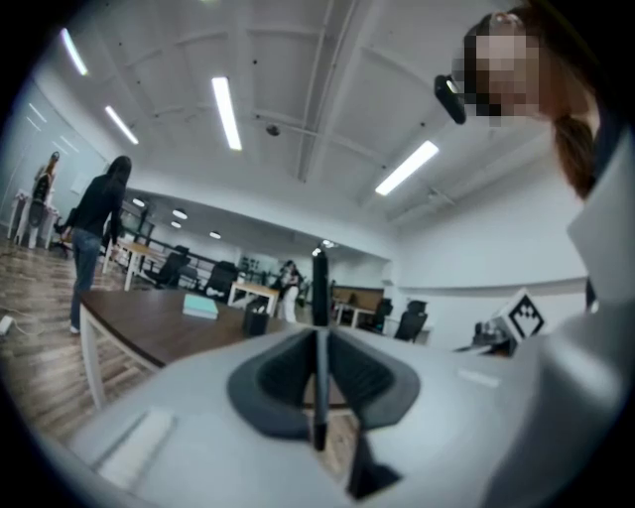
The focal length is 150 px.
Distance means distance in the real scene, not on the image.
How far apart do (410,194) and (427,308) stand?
7.728 ft

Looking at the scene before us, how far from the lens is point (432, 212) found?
8.994 feet

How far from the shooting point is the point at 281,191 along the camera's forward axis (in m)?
3.215

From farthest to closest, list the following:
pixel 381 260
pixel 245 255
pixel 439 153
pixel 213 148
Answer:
pixel 245 255 → pixel 381 260 → pixel 213 148 → pixel 439 153

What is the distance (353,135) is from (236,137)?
181.4cm

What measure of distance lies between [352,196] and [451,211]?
2.267 meters

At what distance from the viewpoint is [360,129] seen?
189.1cm

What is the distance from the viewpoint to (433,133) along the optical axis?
1.351 m

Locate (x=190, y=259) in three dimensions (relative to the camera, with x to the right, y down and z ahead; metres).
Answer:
(-2.584, 0.102, 2.453)

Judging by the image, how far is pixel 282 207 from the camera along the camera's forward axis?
10.311 ft

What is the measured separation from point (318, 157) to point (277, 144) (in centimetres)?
93.5

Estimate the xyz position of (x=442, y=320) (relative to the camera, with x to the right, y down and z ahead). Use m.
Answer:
(2.178, 1.183, 2.079)

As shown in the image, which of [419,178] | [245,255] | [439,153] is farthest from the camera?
[245,255]

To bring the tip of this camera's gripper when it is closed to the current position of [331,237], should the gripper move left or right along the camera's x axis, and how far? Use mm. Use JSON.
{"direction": "right", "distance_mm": 276}

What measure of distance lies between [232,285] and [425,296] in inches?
145.20

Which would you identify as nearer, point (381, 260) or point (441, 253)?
point (441, 253)

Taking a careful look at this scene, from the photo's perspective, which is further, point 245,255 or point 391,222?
point 245,255

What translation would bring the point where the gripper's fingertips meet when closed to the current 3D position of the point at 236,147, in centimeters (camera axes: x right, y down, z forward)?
(-131.5, -175.7, 178.9)

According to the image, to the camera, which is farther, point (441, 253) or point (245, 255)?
point (245, 255)

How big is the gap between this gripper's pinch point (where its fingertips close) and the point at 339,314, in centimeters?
495.7

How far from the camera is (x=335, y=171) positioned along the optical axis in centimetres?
294.2

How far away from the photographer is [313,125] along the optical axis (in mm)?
2016

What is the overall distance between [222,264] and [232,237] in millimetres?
3133

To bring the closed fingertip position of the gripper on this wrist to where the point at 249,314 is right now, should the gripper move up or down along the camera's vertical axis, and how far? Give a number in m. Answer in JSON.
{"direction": "down", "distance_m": 0.217}

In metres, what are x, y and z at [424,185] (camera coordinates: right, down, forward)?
(1.885, -1.247, 2.219)

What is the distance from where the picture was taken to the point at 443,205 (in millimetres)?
2413

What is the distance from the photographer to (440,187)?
220.0 cm
